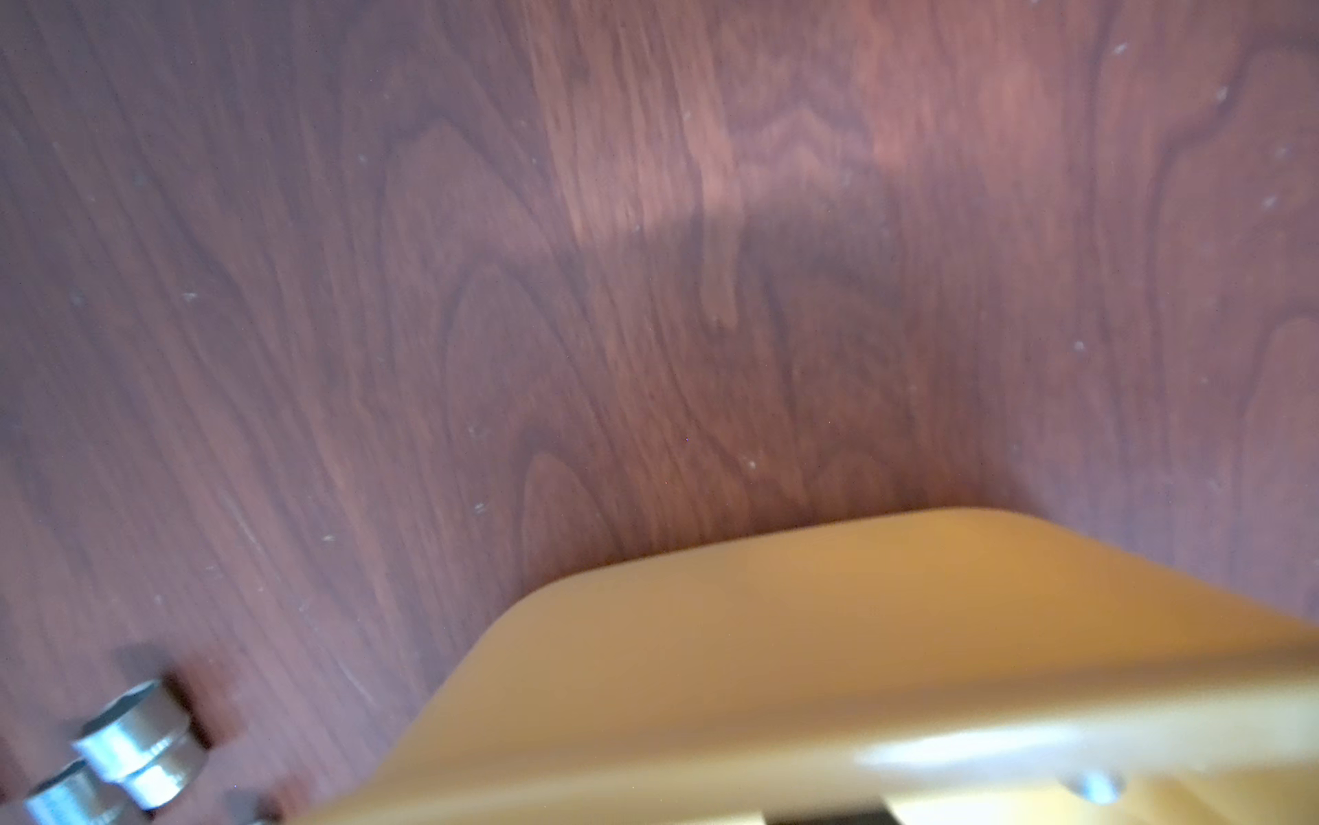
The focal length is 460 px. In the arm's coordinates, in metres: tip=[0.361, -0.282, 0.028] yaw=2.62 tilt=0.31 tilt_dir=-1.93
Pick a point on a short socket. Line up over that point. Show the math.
Short socket: pixel (139, 746)
Spot straight below the gripper: (655, 638)
Offset right in the picture ≈ -0.121 m
Offset up in the picture ≈ -0.022 m
Picture right, in the arm's axes = (cos(yaw), sin(yaw)) = (cos(2.62), sin(2.62)) = (-0.867, 0.498)
Picture up, in the arm's axes = (-sin(yaw), cos(yaw)) = (-0.498, -0.867)
Move = offset right × picture right + offset up × picture up = -0.121 × (-0.867, 0.498) + (-0.022) × (-0.498, -0.867) = (0.116, -0.041) m
Goal = tip + move = (0.361, -0.282) + (0.116, -0.041) = (0.477, -0.323) m
Length of the move = √(0.116² + (-0.041)²) = 0.123 m
Lined up before the move (within 0.02 m)? 0.123 ≥ 0.02, so no
